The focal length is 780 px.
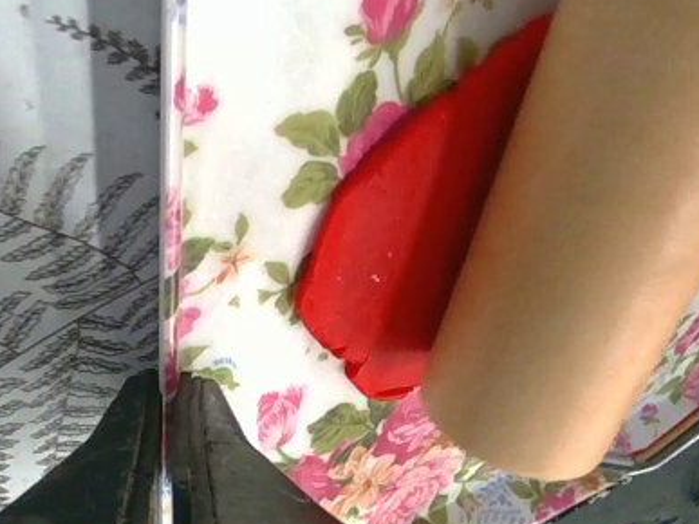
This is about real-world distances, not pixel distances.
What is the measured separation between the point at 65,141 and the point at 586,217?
0.090 meters

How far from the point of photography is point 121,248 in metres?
0.128

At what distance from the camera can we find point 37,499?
0.260 ft

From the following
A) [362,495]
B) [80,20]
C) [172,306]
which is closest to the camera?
[80,20]

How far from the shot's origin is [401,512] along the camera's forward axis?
237 millimetres

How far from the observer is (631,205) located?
0.471ft

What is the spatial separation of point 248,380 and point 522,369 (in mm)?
55

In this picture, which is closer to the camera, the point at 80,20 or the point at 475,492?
the point at 80,20

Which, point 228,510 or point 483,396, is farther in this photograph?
point 483,396

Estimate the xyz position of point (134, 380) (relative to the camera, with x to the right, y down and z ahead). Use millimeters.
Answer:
(-37, 21, 130)

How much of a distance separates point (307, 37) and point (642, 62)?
0.052 metres

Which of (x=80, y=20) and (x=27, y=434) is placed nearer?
(x=80, y=20)

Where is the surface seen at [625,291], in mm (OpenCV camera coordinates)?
(48, 6, 152)

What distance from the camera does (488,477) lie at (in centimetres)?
25.7

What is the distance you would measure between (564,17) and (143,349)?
3.70 inches

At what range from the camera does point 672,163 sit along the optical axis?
0.140 m

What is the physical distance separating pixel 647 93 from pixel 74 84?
89 millimetres

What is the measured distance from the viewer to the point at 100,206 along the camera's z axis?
12.1 cm

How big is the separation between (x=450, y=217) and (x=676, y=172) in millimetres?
43

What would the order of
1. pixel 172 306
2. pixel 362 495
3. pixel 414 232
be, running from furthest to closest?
pixel 362 495 → pixel 414 232 → pixel 172 306

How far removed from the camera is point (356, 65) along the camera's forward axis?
0.451 ft

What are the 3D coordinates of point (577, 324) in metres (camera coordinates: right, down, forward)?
(0.041, 0.012, 0.156)

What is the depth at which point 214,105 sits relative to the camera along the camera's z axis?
12.4 centimetres
